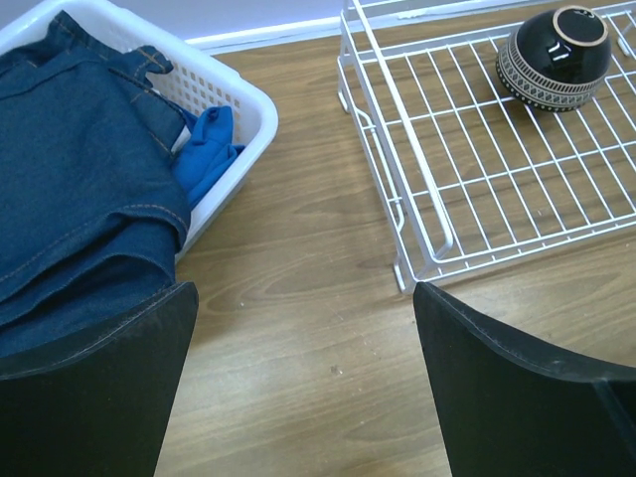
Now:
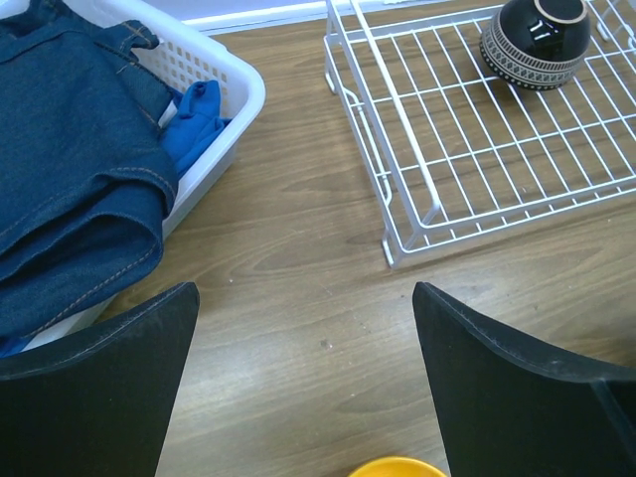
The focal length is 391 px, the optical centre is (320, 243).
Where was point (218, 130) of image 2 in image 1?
[231, 158]
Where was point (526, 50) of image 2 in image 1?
[543, 71]
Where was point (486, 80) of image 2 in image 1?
[502, 101]
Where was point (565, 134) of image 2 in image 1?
[583, 157]
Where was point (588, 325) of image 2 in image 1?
[604, 354]
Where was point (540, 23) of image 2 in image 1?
[558, 44]
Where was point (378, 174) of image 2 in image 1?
[390, 199]
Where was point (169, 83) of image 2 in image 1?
[182, 106]
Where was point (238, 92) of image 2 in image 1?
[251, 119]
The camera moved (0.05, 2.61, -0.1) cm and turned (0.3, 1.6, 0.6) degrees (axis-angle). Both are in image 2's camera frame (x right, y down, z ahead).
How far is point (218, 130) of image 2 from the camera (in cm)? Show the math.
In image 1: (231, 158)
Lens distortion: small
Corrected for the turn = (231, 158) rotated by (-0.3, -1.6, -0.6) degrees = (219, 161)
Parallax in y = 161 - 130 = 31 px
Pixels from centre = 161 - 243 = -82 px
Depth = (focal length × move down - pixels from centre × move ahead) / parallax = (391 × 2.61 - (-82) × (-0.1)) / 31 = (1020.51 - 8.2) / 31 = 1012.31 / 31 = 32.7 cm
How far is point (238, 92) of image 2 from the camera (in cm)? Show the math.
In image 1: (251, 119)
Lens distortion: small
Corrected for the turn = (251, 119) rotated by (-0.3, -1.6, -0.6) degrees = (239, 121)
Parallax in y = 121 - 92 = 29 px
Pixels from centre = 121 - 243 = -122 px
Depth = (focal length × move down - pixels from centre × move ahead) / parallax = (391 × 2.61 - (-122) × (-0.1)) / 29 = (1020.51 - 12.2) / 29 = 1008.31 / 29 = 34.8 cm
